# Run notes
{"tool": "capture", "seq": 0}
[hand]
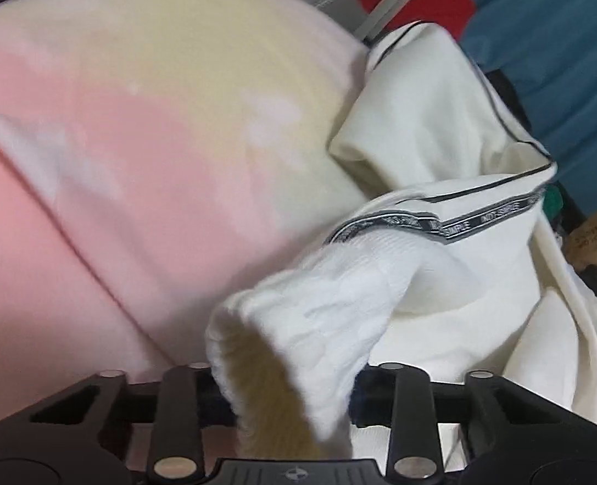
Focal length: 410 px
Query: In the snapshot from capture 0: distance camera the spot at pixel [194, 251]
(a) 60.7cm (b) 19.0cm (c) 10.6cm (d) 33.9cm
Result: b
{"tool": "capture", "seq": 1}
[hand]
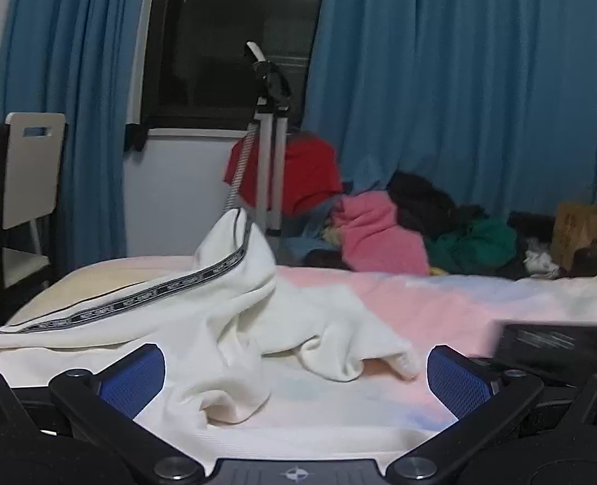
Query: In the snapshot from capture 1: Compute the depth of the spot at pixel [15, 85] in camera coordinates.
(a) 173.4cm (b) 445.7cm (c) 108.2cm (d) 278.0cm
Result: a
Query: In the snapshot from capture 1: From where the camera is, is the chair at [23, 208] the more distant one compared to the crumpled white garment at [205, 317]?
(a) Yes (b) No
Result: a
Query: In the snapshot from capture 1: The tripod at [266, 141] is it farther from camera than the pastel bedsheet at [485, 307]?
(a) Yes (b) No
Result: a
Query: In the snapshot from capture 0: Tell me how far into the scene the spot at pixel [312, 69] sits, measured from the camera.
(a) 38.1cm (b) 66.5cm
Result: a
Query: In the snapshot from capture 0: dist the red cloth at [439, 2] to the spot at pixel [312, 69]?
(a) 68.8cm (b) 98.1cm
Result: b
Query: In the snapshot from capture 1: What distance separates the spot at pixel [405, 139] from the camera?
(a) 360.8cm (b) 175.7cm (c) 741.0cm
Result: b
